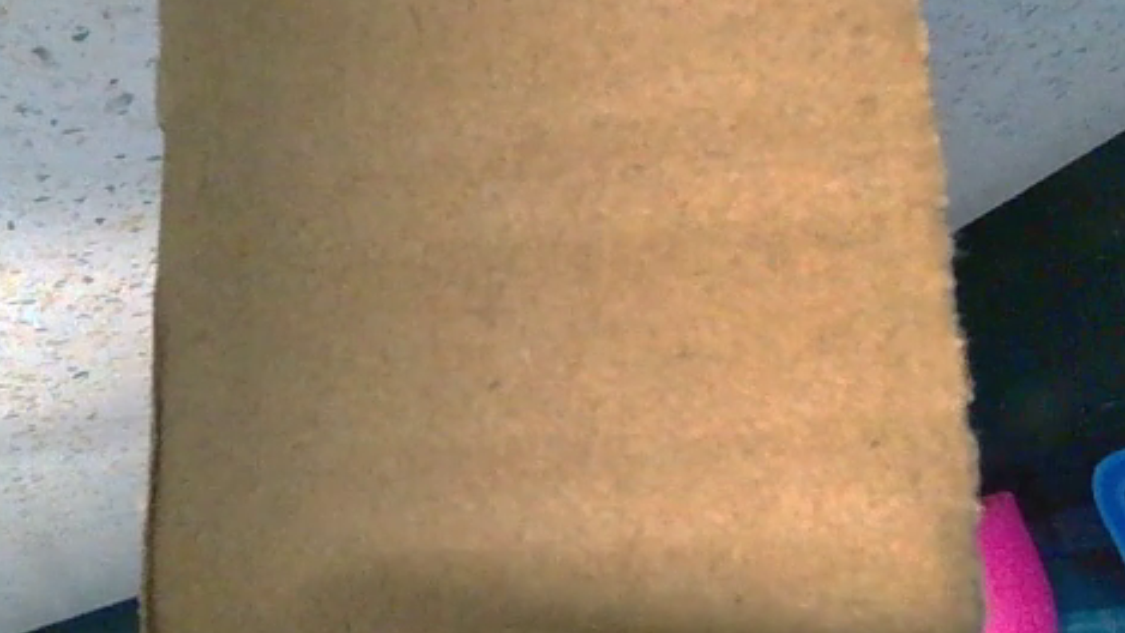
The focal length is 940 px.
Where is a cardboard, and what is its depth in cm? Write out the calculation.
Location: (560, 399)
Opposite edges: (154, 374), (965, 374)
Size in the image = 965 - 154 = 811 px
True size ≈ 5.3 cm
Depth = focal length · true size / size in the image = 940 · 5.3 / 811 = 6.1 cm
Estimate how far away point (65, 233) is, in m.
0.173
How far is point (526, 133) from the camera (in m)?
0.062
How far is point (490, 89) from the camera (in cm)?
6.2
